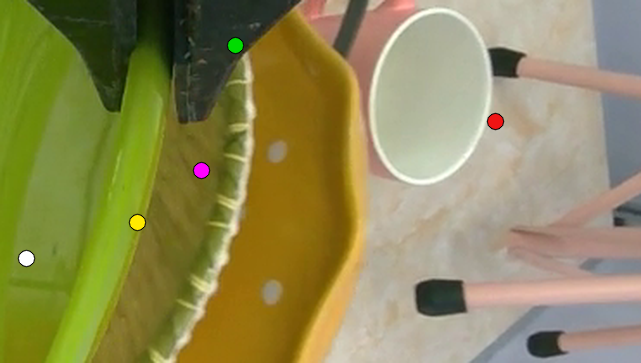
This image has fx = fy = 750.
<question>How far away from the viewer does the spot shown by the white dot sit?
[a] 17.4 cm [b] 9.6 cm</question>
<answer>[a] 17.4 cm</answer>
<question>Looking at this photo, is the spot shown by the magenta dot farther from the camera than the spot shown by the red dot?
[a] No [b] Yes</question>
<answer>[a] No</answer>
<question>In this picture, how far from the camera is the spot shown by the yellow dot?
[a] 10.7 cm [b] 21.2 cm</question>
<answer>[a] 10.7 cm</answer>
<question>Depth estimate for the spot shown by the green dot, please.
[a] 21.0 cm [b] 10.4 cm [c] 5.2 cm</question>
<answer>[b] 10.4 cm</answer>
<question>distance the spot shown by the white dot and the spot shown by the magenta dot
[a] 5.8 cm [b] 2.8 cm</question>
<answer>[a] 5.8 cm</answer>
